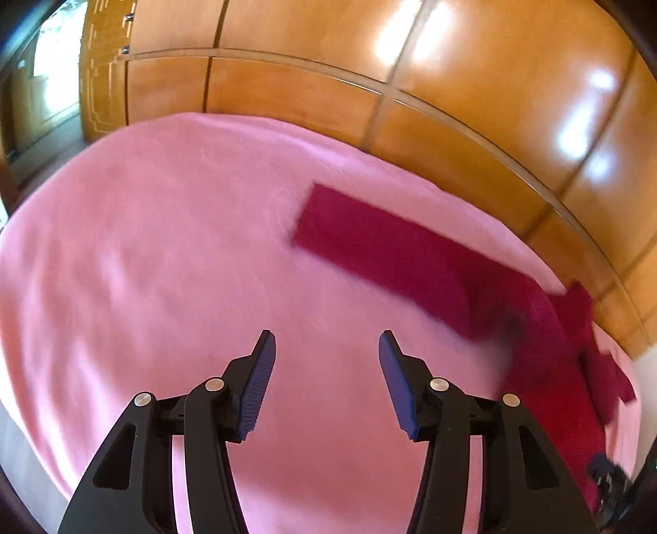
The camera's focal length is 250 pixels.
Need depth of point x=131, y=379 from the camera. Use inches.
4.6 inches
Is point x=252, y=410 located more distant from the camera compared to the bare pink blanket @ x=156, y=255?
no
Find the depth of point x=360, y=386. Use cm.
16.9 centimeters
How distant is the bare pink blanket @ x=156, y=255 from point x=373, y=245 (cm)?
20.8 centimeters
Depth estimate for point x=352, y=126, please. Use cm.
39.2 centimeters
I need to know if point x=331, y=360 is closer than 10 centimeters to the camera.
no
